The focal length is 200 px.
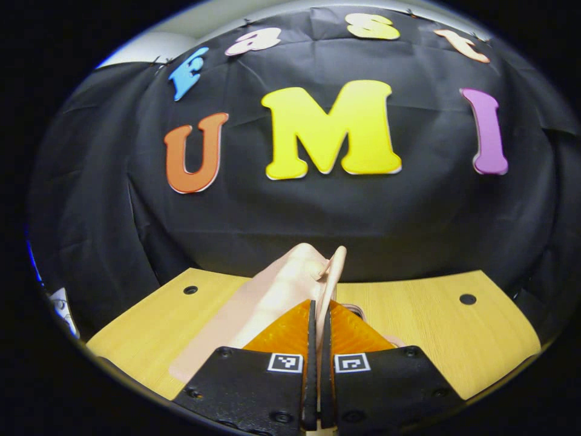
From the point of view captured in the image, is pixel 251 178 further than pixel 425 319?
Yes

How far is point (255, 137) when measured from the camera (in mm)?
475

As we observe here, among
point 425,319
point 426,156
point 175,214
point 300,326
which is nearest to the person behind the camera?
point 300,326

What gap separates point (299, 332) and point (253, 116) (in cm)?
55.1

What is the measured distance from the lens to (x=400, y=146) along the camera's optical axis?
35.2 cm

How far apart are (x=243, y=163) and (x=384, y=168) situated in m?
0.366

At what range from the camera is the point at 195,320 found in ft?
1.252

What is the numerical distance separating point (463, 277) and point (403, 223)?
0.973ft

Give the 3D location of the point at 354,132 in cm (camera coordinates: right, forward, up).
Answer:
(14.0, 38.3, 22.4)

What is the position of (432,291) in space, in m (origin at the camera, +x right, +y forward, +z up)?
(0.358, 0.361, -0.222)

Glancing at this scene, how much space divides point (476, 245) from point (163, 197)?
105.9 centimetres

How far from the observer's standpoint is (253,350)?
0.240 ft

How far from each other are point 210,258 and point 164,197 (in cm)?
31.6

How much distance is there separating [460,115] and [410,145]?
19.2 centimetres

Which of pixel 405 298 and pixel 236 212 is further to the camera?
pixel 236 212

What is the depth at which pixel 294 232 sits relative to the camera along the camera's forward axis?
495 mm

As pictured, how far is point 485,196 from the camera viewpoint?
29.3 centimetres

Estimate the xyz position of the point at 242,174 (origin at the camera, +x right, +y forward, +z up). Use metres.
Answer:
(-0.135, 0.512, 0.135)

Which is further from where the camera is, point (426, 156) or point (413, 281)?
point (413, 281)

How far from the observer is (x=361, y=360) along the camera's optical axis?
5.4cm

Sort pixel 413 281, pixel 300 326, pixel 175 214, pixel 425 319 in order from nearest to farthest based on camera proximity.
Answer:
pixel 300 326 < pixel 425 319 < pixel 413 281 < pixel 175 214

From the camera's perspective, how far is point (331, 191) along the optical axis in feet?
1.432

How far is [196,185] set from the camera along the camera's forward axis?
1.875ft
